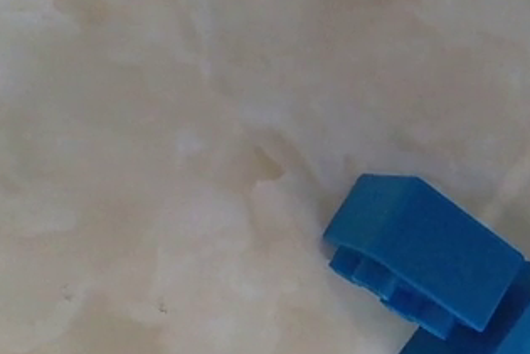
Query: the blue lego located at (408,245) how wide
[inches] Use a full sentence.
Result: Measured across, the blue lego located at (408,245) comes to 1.6 inches.
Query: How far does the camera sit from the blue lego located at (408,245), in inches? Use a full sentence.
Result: The scene depth at the blue lego located at (408,245) is 5.4 inches.
